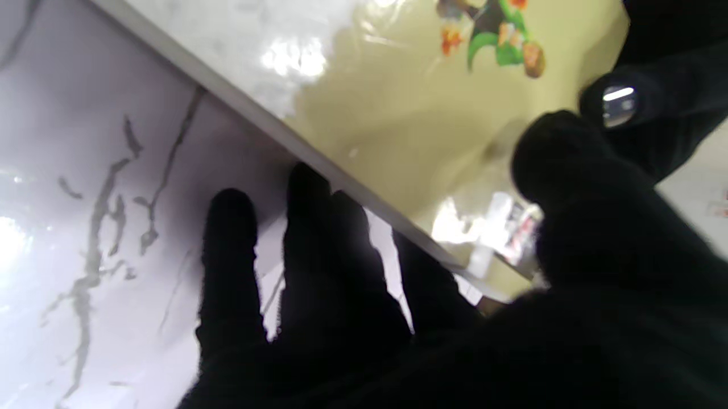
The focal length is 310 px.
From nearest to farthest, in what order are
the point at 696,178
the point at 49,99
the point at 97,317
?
the point at 49,99 < the point at 97,317 < the point at 696,178

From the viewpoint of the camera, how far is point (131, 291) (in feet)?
0.358

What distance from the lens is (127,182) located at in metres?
0.099

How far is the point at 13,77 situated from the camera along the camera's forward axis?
7.5 centimetres

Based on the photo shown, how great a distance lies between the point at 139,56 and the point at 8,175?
0.047 meters

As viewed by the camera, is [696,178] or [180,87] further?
[696,178]

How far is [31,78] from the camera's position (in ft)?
0.255

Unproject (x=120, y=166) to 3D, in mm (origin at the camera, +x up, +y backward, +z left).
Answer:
(12, -96, 75)

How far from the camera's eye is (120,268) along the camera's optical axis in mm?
104

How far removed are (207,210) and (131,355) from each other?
0.200 ft

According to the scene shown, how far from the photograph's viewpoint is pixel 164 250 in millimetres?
113

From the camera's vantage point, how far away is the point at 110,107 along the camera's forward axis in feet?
0.296

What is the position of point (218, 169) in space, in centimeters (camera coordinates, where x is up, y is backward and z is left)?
(1.4, -11.8, 5.3)

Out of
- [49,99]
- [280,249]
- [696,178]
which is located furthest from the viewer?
[696,178]

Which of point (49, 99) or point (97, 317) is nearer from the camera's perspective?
point (49, 99)

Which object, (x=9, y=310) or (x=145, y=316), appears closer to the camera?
(x=9, y=310)

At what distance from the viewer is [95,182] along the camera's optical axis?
93 mm

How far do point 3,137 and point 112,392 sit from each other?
0.312 feet

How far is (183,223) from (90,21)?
6.6 centimetres

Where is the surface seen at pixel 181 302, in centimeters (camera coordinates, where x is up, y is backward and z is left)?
(-3.9, -12.2, 7.1)

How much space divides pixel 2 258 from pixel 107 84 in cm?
5.6

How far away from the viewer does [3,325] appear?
87mm

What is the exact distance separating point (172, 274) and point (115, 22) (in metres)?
0.084
